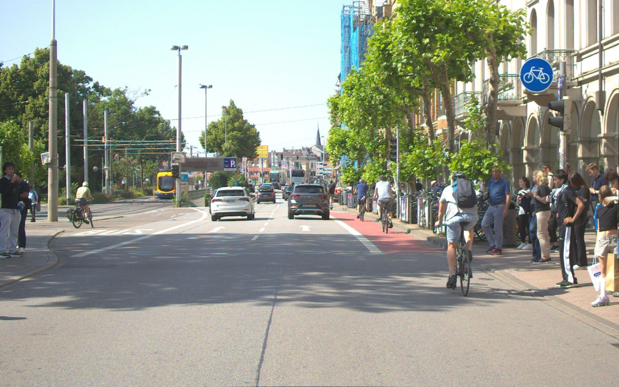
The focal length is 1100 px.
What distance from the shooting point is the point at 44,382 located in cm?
839

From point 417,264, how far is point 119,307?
27.9ft

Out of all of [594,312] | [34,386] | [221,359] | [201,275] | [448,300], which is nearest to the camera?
[34,386]

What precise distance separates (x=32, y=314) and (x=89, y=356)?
3.11 metres

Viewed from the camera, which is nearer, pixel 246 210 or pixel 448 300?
pixel 448 300

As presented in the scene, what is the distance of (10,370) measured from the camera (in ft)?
29.2

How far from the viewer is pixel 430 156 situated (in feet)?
143

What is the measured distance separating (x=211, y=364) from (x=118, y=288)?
260 inches

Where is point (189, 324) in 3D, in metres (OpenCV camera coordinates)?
(-1.24, 1.41, 11.63)

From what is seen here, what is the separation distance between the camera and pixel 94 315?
12.4 meters

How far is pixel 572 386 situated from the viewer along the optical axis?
863 centimetres

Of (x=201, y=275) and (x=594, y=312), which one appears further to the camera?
(x=201, y=275)

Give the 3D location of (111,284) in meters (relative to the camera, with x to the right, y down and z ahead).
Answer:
(-2.85, 1.37, 16.03)

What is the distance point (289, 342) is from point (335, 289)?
5.28 m

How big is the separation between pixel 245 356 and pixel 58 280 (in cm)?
784

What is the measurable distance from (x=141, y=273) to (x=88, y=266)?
1.57 meters

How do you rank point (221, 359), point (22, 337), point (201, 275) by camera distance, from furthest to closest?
point (201, 275), point (22, 337), point (221, 359)

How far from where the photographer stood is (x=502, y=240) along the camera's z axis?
2339 centimetres

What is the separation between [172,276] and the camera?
1746 centimetres

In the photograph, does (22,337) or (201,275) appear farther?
(201,275)

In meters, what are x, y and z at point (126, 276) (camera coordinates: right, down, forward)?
(-2.81, 1.34, 17.18)

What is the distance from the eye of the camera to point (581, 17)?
35372 mm

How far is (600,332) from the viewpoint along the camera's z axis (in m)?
11.9
